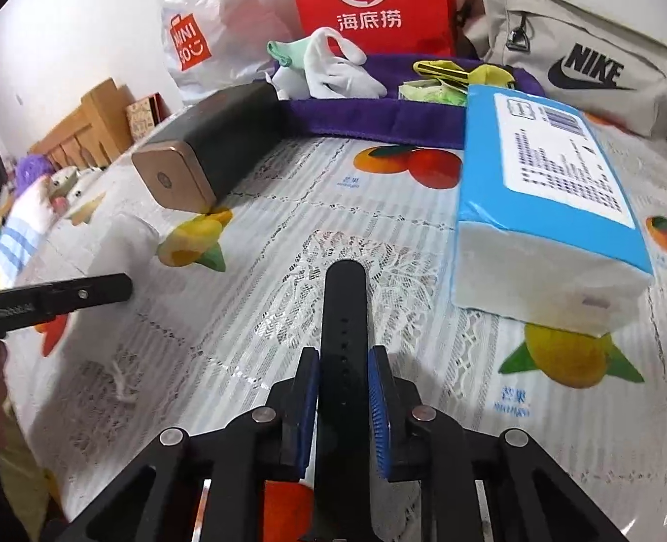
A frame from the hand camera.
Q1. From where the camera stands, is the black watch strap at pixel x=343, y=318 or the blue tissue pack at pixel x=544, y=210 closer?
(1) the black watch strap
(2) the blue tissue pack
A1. 2

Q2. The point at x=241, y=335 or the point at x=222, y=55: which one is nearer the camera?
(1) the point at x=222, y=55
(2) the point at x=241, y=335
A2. 2

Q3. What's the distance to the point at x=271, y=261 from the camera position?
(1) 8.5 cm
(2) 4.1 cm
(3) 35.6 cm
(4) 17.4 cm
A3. 4

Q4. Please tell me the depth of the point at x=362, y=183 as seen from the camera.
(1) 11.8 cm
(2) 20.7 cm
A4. 2

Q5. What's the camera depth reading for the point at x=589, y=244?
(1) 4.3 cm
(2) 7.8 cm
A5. 2

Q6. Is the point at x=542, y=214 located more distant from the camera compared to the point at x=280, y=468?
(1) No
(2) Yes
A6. 2

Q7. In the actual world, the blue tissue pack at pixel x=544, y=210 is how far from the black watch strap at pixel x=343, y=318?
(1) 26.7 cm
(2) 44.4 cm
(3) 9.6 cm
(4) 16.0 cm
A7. 3

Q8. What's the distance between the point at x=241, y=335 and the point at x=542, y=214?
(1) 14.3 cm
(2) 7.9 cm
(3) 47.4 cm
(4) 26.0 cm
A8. 1

